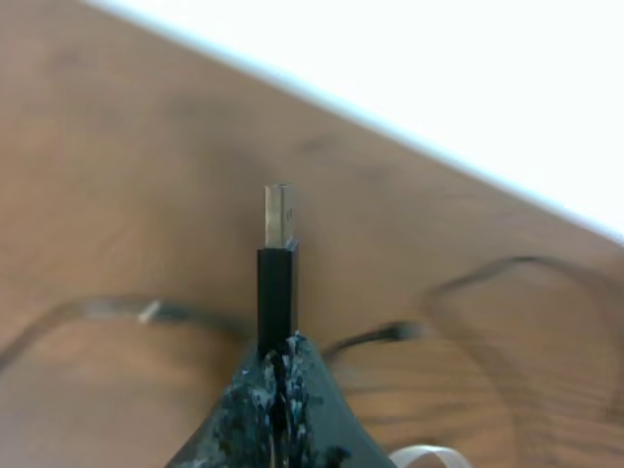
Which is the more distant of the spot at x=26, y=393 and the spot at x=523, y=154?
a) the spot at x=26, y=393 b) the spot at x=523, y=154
b

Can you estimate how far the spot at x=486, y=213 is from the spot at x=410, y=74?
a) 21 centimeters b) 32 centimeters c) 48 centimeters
a

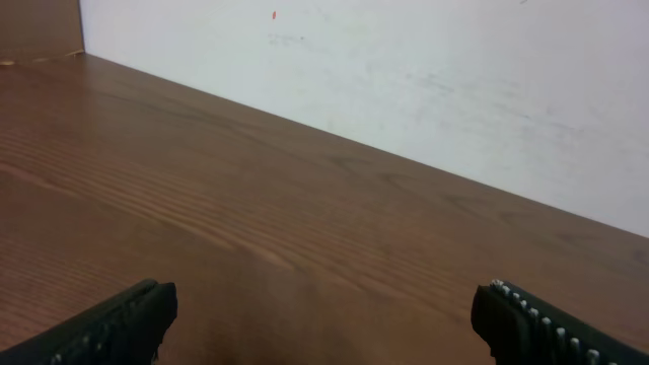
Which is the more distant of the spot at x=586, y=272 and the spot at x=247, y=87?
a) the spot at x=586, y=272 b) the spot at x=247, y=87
b

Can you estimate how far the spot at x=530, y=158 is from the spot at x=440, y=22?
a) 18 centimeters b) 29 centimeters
b

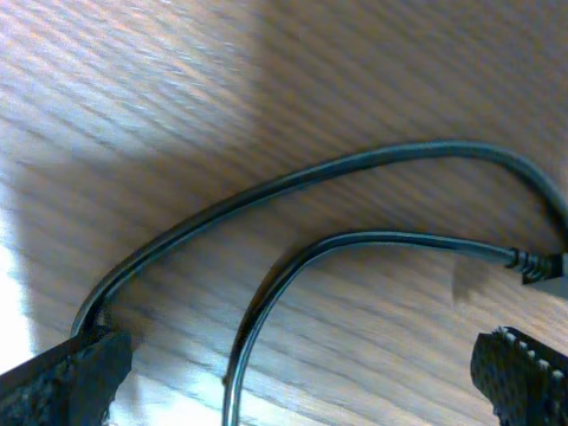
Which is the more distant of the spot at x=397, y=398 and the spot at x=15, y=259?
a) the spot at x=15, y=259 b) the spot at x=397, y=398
b

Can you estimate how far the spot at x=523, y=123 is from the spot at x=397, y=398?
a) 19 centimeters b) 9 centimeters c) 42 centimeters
b

